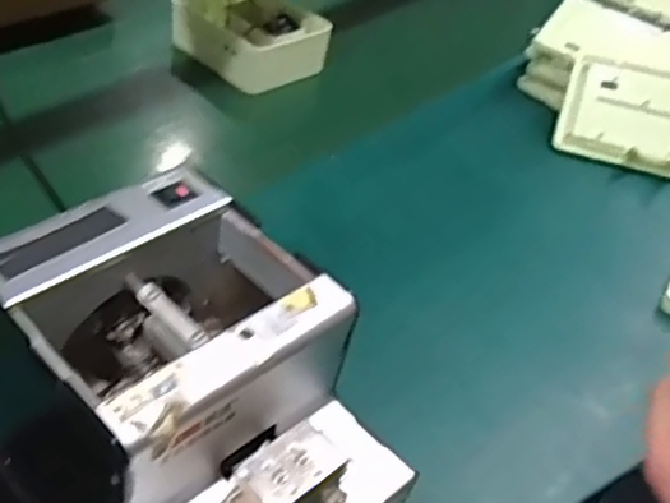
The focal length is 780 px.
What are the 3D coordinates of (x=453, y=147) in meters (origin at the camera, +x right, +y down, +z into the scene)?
(0.103, -0.091, 0.716)

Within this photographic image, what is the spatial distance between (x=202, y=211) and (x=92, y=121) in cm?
37.5

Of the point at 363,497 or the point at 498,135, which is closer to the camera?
the point at 363,497

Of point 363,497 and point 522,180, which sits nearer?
point 363,497

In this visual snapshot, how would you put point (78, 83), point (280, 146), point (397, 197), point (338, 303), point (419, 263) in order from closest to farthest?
point (338, 303) < point (419, 263) < point (397, 197) < point (78, 83) < point (280, 146)

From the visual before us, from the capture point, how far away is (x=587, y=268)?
2.048 feet

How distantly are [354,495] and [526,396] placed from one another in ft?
0.645

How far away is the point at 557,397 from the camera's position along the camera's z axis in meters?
0.523

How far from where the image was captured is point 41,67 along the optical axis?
72.9cm

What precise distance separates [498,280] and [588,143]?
8.64 inches

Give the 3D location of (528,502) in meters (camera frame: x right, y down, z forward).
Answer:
(0.107, 0.140, 0.452)

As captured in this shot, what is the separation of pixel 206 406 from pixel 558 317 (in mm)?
356

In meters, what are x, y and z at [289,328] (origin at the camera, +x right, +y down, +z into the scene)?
(-0.019, 0.032, 0.322)

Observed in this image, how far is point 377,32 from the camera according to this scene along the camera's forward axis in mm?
1184

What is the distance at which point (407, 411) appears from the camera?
0.489 metres

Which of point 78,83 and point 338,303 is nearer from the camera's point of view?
point 338,303

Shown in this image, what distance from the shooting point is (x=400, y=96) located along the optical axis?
1204 millimetres

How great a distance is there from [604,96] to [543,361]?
1.028 ft

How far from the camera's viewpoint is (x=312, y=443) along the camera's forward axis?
13.22 inches

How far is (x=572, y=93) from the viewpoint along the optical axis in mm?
759

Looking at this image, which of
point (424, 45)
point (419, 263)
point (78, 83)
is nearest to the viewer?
point (419, 263)

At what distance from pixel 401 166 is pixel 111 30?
35.9 cm

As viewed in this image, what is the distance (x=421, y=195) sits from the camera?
0.652m
